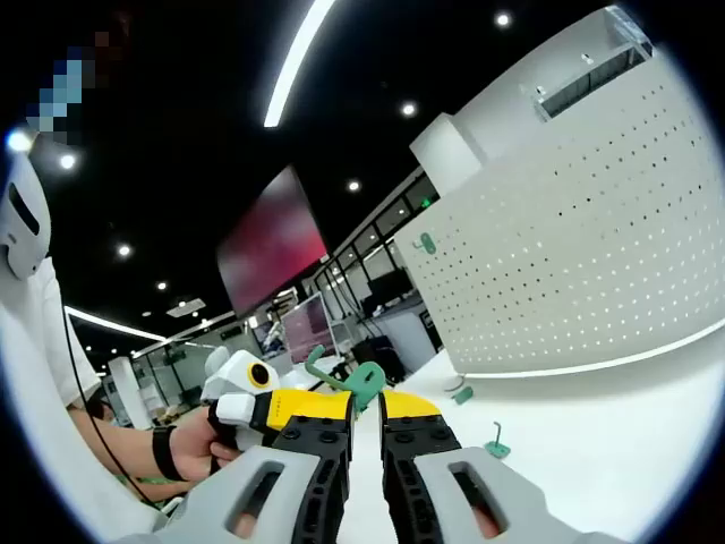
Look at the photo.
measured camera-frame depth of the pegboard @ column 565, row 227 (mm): 239
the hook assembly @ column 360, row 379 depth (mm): 126
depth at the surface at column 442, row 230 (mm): 422
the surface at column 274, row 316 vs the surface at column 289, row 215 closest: surface at column 289, row 215
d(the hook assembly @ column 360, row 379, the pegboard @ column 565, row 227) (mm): 326
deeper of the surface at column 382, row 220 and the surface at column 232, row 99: surface at column 382, row 220
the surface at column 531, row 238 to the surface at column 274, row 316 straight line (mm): 5685
